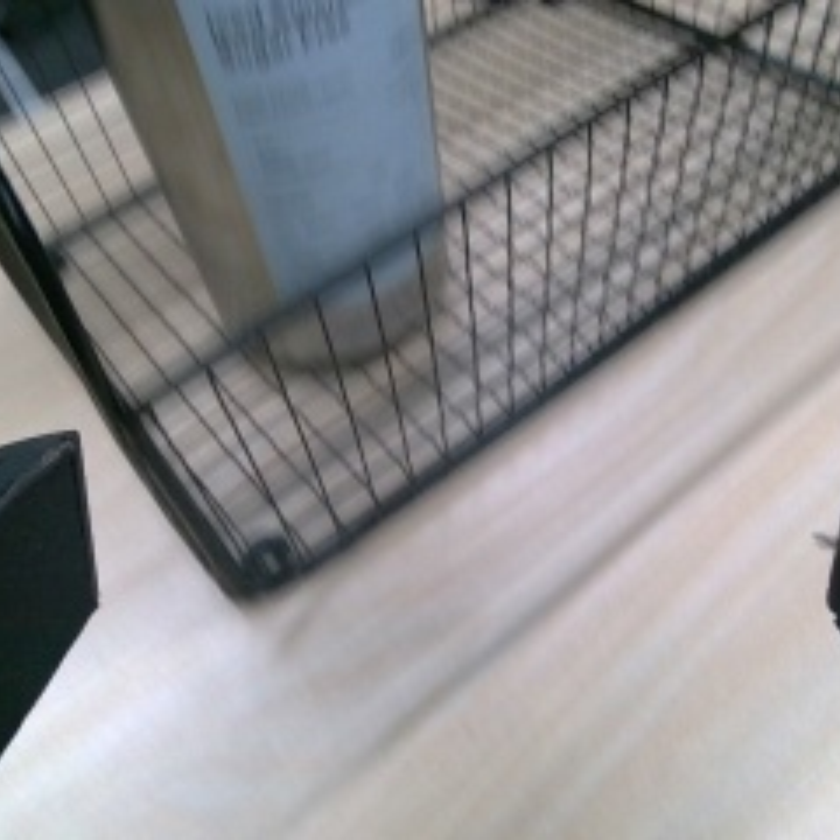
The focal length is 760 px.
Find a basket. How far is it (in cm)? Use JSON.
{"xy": [250, 526], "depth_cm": 23.7}
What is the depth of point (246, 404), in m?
0.266
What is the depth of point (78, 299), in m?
0.312
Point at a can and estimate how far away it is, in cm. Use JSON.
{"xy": [320, 159], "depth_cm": 19.2}
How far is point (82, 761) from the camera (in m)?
0.202
